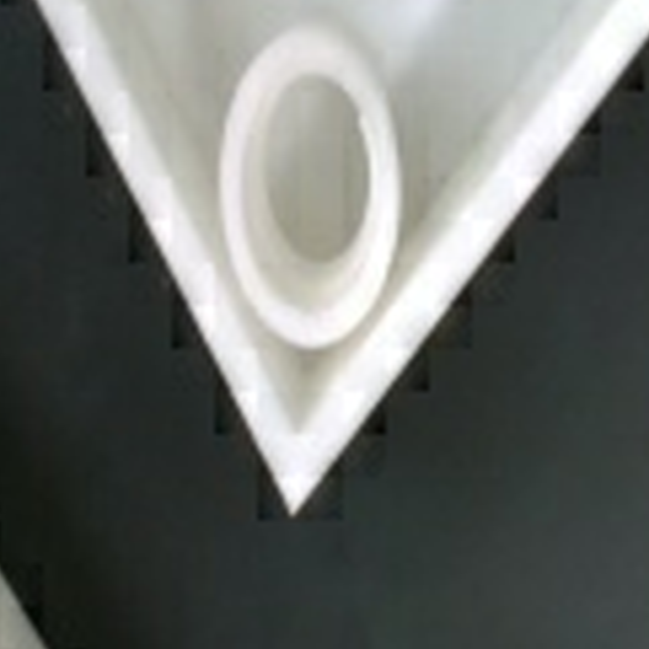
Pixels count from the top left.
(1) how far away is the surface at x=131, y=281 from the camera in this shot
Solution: ~18.8 centimeters
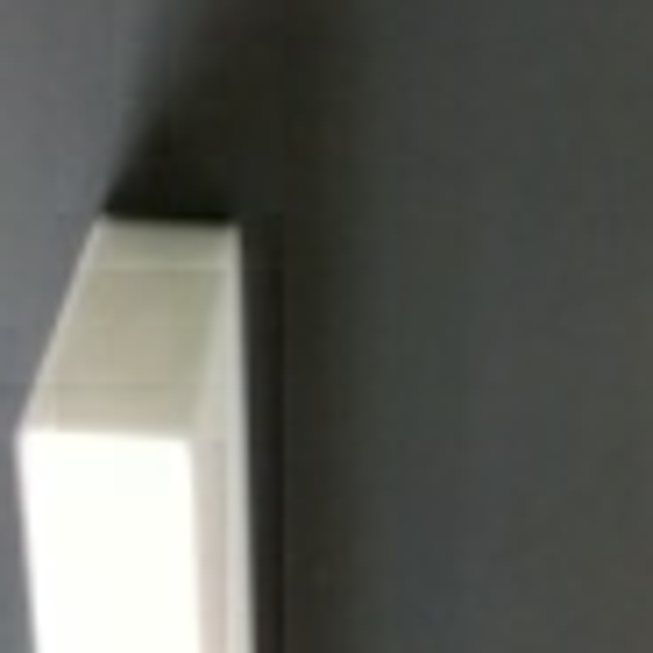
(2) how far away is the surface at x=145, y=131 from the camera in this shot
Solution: ~16.1 centimeters
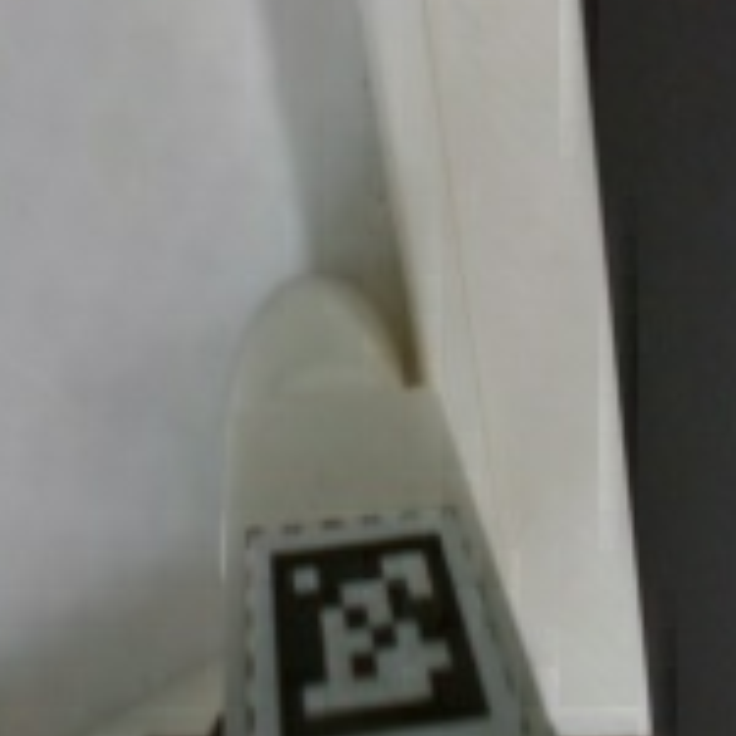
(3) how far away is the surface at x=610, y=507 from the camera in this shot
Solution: ~12.7 centimeters
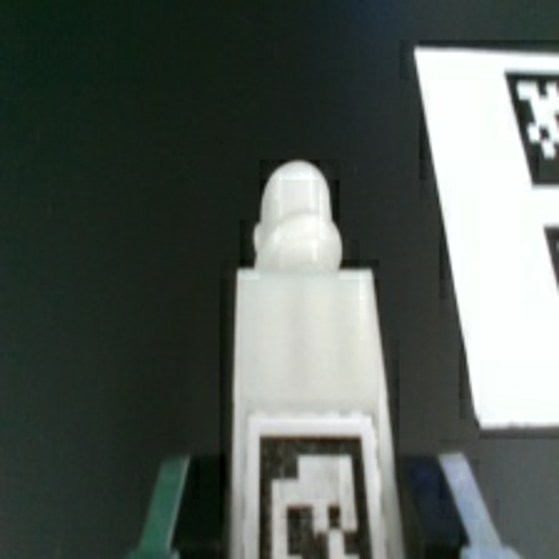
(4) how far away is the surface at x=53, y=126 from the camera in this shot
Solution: ~20.1 centimeters
